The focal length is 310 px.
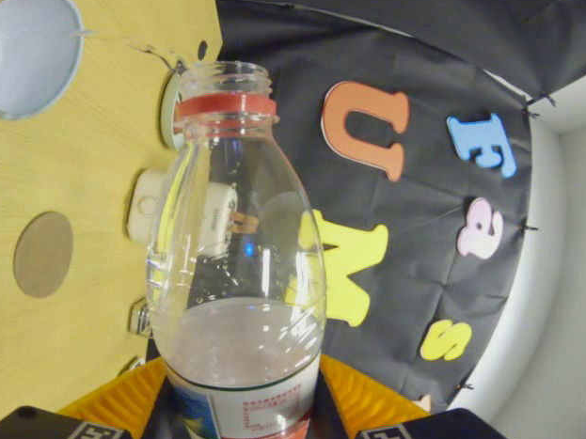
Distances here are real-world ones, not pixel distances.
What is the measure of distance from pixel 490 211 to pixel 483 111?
1.565ft

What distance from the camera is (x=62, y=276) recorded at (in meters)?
0.277

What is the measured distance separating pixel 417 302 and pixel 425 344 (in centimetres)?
22.4

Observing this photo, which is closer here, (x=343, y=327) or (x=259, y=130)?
(x=259, y=130)

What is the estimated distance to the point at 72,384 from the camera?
0.290 metres

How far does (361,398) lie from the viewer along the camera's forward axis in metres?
0.092

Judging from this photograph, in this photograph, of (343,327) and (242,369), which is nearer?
(242,369)

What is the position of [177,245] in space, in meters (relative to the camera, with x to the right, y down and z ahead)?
(-0.034, 0.009, 0.087)

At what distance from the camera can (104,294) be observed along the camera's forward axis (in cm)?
40.6

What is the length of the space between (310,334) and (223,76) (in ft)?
0.335

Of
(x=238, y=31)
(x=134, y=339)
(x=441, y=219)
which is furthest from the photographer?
(x=441, y=219)

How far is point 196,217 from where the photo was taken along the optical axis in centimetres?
8.7

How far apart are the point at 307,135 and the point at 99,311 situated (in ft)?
2.394

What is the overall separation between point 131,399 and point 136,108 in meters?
0.462

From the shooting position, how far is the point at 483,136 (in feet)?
3.443

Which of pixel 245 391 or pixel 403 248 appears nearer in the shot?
pixel 245 391

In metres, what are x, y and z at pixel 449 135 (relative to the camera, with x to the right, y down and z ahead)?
(0.590, -0.358, 1.006)

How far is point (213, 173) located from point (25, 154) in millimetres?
230

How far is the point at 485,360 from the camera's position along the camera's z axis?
1.130 meters

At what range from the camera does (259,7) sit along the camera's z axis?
2.629 feet

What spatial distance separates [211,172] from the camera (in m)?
0.090

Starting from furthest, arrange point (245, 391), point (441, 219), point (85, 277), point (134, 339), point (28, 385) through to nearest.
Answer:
point (441, 219) → point (134, 339) → point (85, 277) → point (28, 385) → point (245, 391)

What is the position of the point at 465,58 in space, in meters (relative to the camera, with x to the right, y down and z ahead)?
(0.738, -0.754, 0.943)
